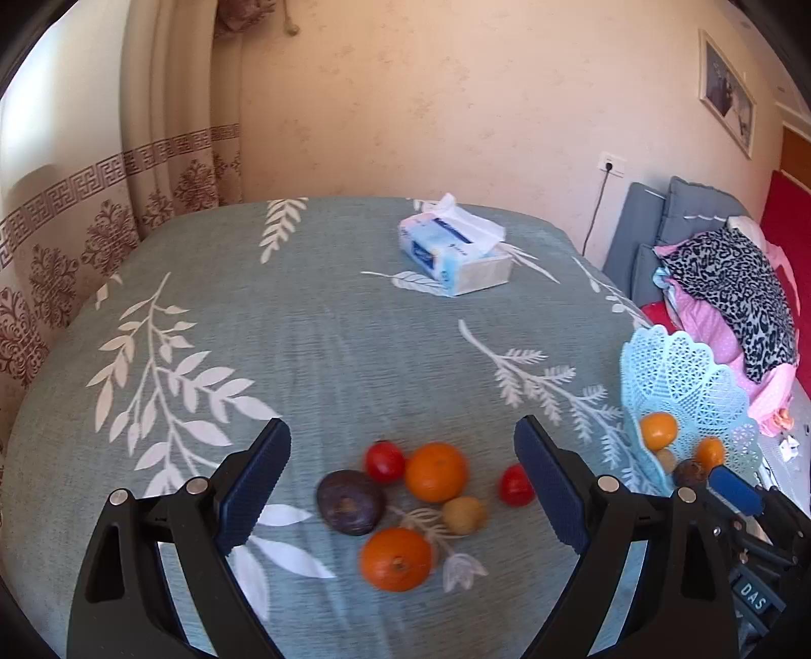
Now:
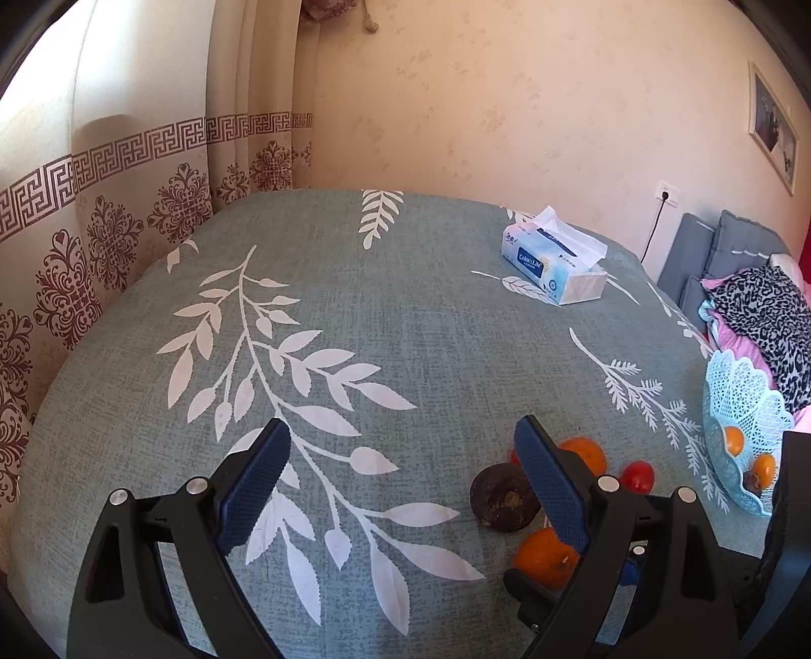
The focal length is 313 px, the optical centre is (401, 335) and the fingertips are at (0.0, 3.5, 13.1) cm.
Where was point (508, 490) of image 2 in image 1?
[342, 496]
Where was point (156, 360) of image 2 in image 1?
[86, 392]
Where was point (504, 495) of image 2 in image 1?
[339, 501]
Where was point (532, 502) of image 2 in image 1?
[377, 507]
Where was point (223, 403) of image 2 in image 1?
[134, 424]
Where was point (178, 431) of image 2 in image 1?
[103, 450]
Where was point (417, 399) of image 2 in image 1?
[283, 409]
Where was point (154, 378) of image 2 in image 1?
[85, 408]
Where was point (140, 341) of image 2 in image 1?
[75, 376]
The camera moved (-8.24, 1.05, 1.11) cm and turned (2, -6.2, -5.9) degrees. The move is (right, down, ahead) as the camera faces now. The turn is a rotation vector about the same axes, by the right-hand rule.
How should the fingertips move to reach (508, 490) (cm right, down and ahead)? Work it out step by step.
Match in image 1: (342, 496)
Lens distortion: too large to triangulate
Depth ≈ 14.4 cm
Right of the camera ≈ 5.6 cm
Down from the camera ≈ 8.2 cm
From the fingertips = (right, down, depth) − fingertips = (5.6, 8.2, 14.4) − (0.0, 3.5, 13.1) = (5.6, 4.7, 1.3) cm
If I closed now, would that point be between the fingertips? no
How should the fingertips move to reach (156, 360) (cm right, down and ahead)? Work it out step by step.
Match in image 1: (86, 392)
Lens distortion: too large to triangulate
Depth ≈ 19.1 cm
Right of the camera ≈ -19.4 cm
Down from the camera ≈ 2.0 cm
From the fingertips = (right, down, depth) − fingertips = (-19.4, 2.0, 19.1) − (0.0, 3.5, 13.1) = (-19.4, -1.5, 6.0) cm
If I closed now, would that point be between the fingertips? no
